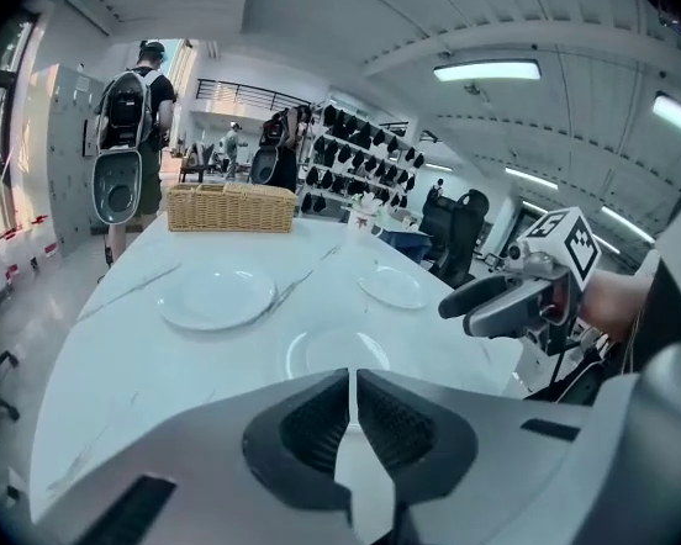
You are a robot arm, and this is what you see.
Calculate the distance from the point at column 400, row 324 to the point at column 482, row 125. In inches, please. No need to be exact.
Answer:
I'd say 169 in.
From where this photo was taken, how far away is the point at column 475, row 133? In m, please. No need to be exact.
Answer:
The depth is 2.74 m.
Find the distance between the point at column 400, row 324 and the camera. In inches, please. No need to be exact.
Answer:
Looks like 11 in.
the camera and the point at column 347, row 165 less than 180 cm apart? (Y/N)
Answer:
N
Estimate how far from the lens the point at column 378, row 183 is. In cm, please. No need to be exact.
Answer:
Looks like 296 cm.
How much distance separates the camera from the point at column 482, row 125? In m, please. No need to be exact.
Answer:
About 2.34 m.
